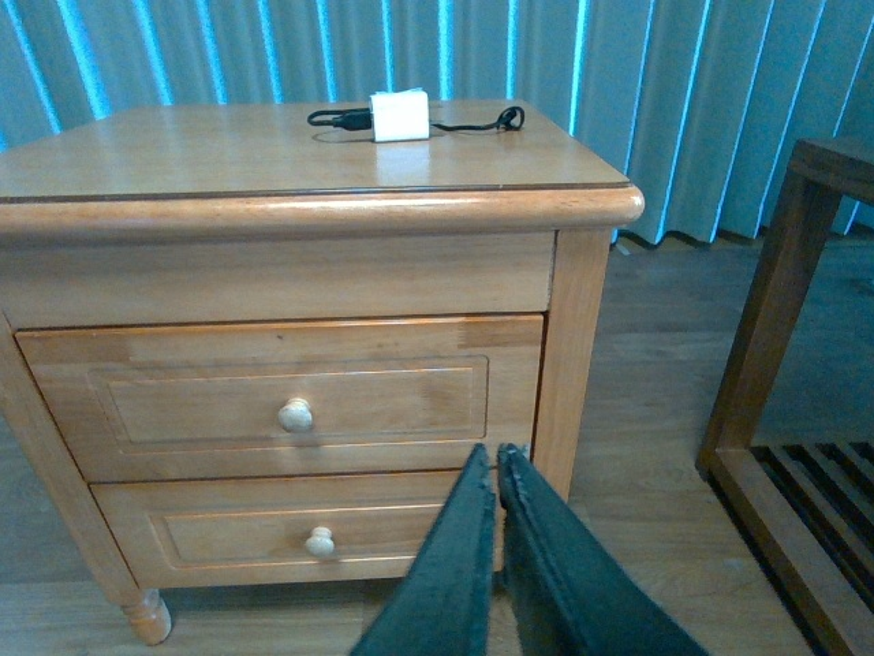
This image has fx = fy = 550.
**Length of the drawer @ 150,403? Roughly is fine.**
368 mm

